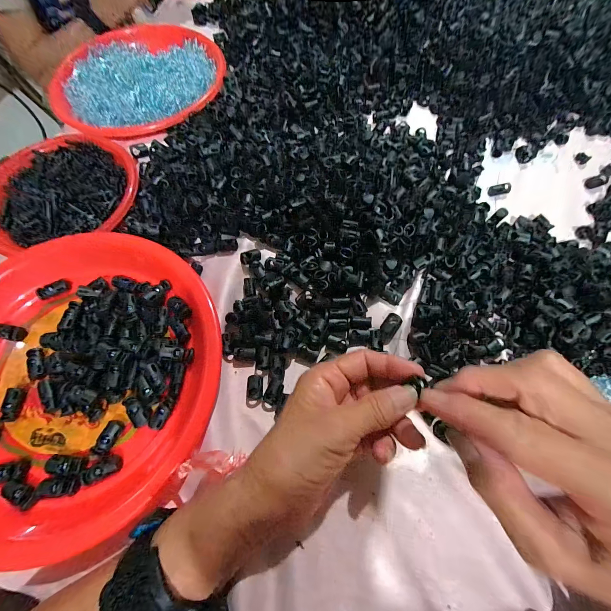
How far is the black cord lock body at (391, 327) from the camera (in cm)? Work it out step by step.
Edges: (398, 314), (380, 341)
Physical size ~ 3.0 cm
Size in pixels = sqrt((398 - 380)**2 + (341 - 314)**2) = 32 px
Focal length ~ 280 px
Depth = focal length * physical size / size in pixels = 280 * 3.0 / 32 = 26.2 cm
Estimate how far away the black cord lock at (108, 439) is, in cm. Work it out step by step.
Edges: (120, 420), (97, 454)
Physical size ~ 3.4 cm
Size in pixels = sqrt((120 - 97)**2 + (454 - 420)**2) = 41 px
Depth = focal length * physical size / size in pixels = 280 * 3.4 / 41 = 23.2 cm
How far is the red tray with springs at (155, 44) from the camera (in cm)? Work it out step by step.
Edges: (52, 112), (220, 49)
Physical size ~ 24.1 cm
Size in pixels = sqrt((220 - 52)**2 + (112 - 49)**2) = 179 px
Depth = focal length * physical size / size in pixels = 280 * 24.1 / 179 = 37.7 cm
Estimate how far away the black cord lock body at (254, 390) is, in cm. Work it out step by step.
Edges: (255, 374), (254, 406)
Physical size ~ 2.9 cm
Size in pixels = sqrt((255 - 254)**2 + (406 - 374)**2) = 32 px
Depth = focal length * physical size / size in pixels = 280 * 2.9 / 32 = 25.4 cm
